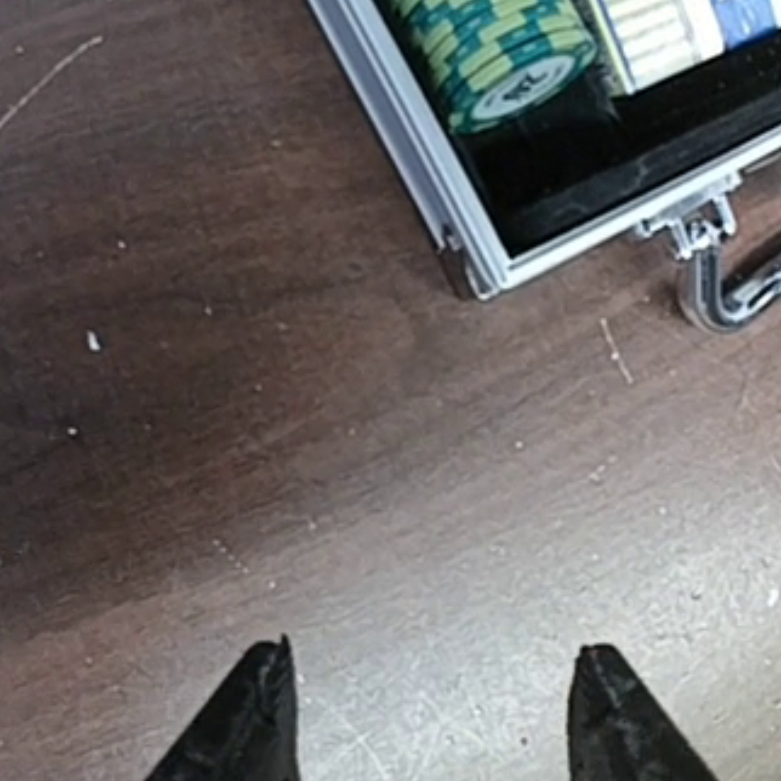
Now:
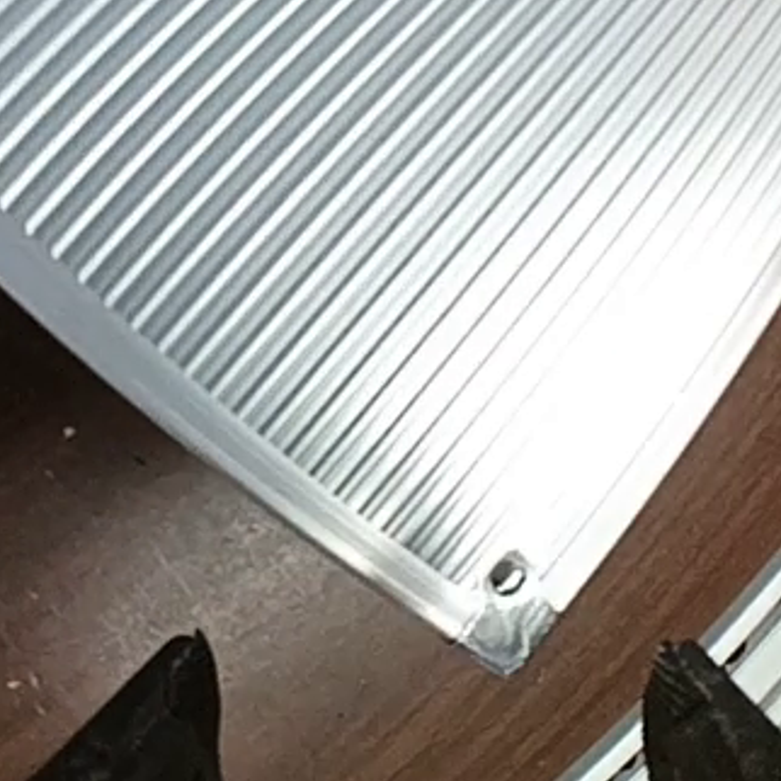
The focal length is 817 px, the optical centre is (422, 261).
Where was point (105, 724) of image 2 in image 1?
on the gripper
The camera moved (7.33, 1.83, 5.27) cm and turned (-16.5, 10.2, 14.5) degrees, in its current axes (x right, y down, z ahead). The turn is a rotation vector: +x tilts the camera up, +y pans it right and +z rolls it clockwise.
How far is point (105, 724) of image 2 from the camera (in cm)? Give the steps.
In image 1: it moves with the camera, so can't triangulate
Depth ~ 6.9 cm
